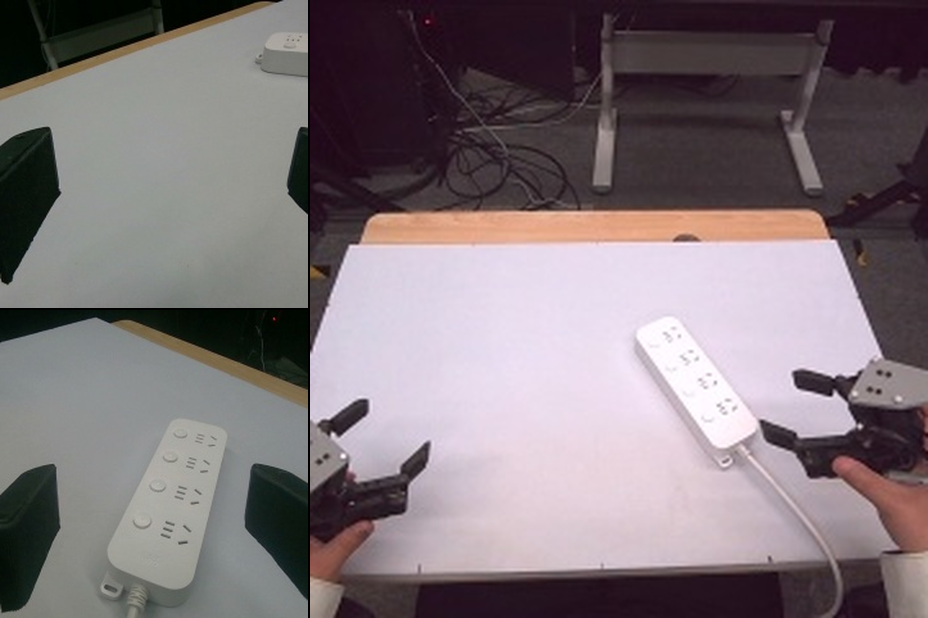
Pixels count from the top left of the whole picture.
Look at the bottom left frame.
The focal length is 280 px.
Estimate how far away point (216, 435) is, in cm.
31.6
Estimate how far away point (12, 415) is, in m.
0.396
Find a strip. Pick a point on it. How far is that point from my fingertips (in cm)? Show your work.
Where the fingertips would meet: at (143, 479), depth ≈ 11.2 cm
Strip: at (171, 503), depth ≈ 24.5 cm
Ahead = object depth − fingertip depth = 24.5 − 11.2 = 13.3 cm
Right of the fingertips ≈ 3.5 cm
Down from the fingertips ≈ 2.8 cm
Straight-line distance = √(ahead² + right² + down²) = √(13.3² + 3.5² + 2.8²) = 14.0 cm
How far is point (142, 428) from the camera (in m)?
0.378
